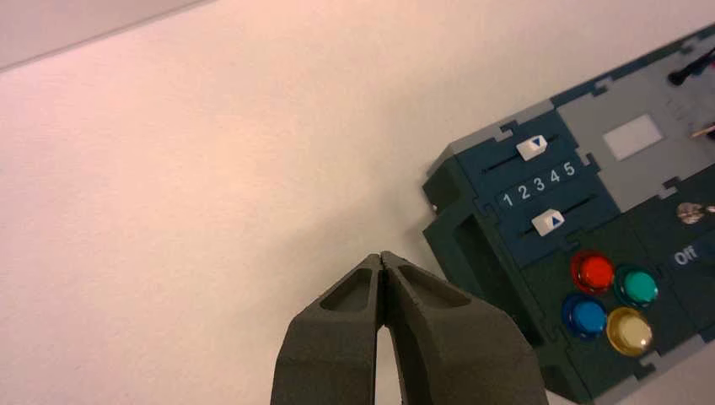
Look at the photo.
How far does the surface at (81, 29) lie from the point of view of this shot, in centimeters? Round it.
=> 37 centimeters
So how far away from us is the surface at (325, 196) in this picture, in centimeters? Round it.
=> 36 centimeters
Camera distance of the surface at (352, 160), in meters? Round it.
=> 0.37 meters
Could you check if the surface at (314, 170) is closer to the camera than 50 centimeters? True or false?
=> true
